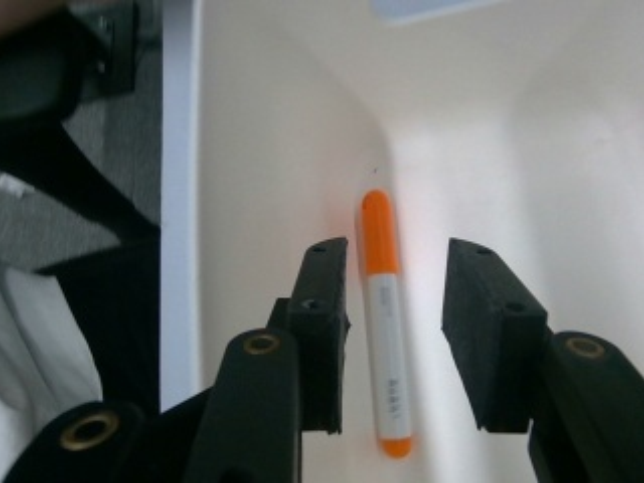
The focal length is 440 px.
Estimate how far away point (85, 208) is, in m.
0.48
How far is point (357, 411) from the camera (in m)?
0.20
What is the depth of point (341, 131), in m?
0.22
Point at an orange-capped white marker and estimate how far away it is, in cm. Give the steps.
Position in the image: (385, 333)
Opposite edges: (373, 190), (398, 458)
Size in pixels = √((398 - 373)² + (458 - 190)²) = 269 px
True size ≈ 13.6 cm
Distance from the camera = focal length · true size / size in pixels = 440 · 13.6 / 269 = 22.2 cm
